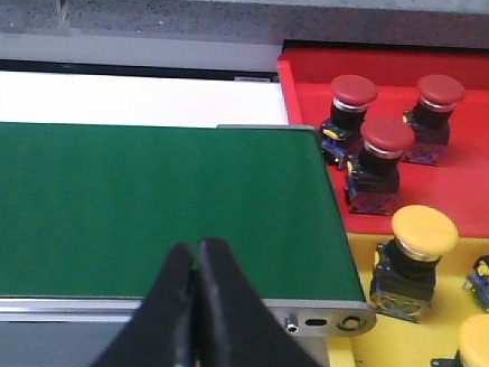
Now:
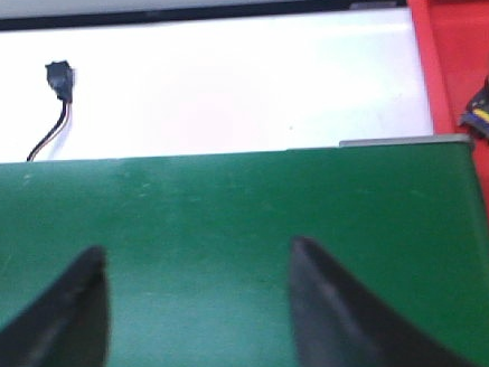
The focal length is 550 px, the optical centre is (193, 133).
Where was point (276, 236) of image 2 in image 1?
[157, 181]
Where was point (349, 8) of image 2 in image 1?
[233, 79]
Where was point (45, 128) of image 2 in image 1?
out of view
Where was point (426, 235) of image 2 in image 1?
[282, 185]
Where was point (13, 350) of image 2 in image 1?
on the gripper
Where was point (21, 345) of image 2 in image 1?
on the gripper
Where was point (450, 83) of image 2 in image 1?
hidden
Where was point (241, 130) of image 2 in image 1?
hidden
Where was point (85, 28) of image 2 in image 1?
[5, 70]
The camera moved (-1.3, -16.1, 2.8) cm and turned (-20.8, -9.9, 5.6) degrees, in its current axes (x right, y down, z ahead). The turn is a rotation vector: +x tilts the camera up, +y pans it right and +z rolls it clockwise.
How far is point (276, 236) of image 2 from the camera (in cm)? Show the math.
Same point in image 1: (157, 181)
Lens distortion: small
With the camera's turn undone = (157, 181) rotated by (20.8, 9.9, -5.6) degrees = (249, -25)
Shift in y = -25 - 236 = -261 px
Pixels from centre = -25 - 133 = -158 px
Depth = (focal length * move down - pixels from centre * move ahead) / shift = (550 * (-16.1) - (-158) * 2.8) / (-261) = (-8855 - (-442.4)) / (-261) = -8412.6 / (-261) = 32.2 cm
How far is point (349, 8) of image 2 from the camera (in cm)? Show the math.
Same point in image 1: (233, 79)
Lens distortion: small
With the camera's turn undone = (233, 79) rotated by (20.8, 9.9, -5.6) degrees = (325, -155)
Shift in y = -155 - 8 = -163 px
Pixels from centre = -155 - 133 = -288 px
Depth = (focal length * move down - pixels from centre * move ahead) / shift = (550 * (-16.1) - (-288) * 2.8) / (-163) = (-8855 - (-806.4)) / (-163) = -8048.6 / (-163) = 49.4 cm
